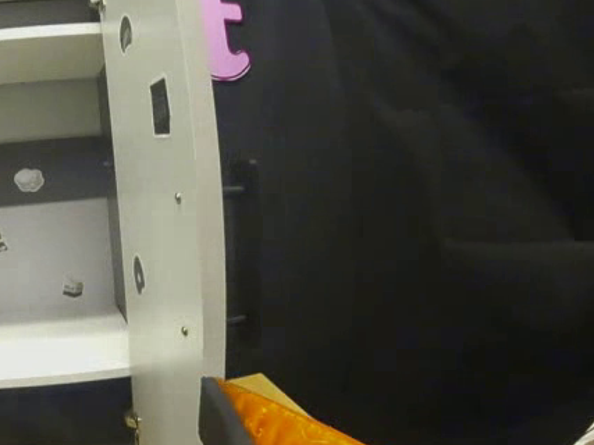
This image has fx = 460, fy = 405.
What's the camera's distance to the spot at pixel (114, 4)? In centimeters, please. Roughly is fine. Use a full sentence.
Relative to the camera, the spot at pixel (114, 4) sits at a depth of 35 centimeters.
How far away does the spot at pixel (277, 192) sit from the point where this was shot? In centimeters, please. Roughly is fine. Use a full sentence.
Relative to the camera, the spot at pixel (277, 192) sits at a depth of 112 centimeters.
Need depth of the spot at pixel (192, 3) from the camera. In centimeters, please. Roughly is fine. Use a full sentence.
Along the camera's viewing axis, the spot at pixel (192, 3) is 23 centimeters out.
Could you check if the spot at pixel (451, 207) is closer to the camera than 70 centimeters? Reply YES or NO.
NO.
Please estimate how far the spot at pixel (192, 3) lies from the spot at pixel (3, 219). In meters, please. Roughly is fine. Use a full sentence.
Going straight from the spot at pixel (192, 3) to the spot at pixel (3, 219) covers 0.62 meters.
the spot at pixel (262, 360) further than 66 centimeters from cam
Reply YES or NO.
YES.
